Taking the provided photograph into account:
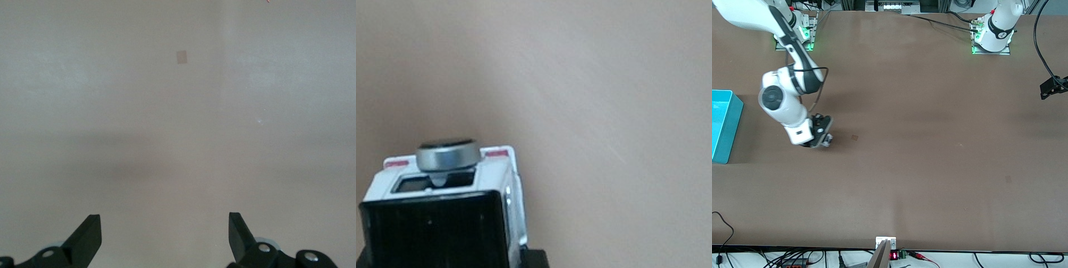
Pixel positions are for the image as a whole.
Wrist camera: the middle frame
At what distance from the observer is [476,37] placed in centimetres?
23.7

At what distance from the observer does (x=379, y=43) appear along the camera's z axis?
0.762ft

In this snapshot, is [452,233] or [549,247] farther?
[549,247]

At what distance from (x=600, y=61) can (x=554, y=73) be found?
0.084ft

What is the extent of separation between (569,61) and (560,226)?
9.2 cm

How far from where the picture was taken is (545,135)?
24.6cm

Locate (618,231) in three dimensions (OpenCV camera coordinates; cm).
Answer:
(4.7, 5.4, 25.6)

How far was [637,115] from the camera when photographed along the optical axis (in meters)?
0.25

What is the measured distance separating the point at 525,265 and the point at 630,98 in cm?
13.2

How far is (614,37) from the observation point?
0.24 meters

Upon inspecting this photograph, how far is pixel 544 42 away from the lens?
0.789 feet

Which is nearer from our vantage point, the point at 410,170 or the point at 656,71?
the point at 410,170

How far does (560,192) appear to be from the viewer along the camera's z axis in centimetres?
25.1

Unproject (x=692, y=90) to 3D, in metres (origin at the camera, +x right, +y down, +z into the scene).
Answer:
(0.087, -0.024, 0.251)

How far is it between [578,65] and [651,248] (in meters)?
0.11

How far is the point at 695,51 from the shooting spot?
24.9 centimetres

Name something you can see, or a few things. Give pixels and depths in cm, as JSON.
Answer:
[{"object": "white jeep toy", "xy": [445, 260], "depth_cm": 12.9}]
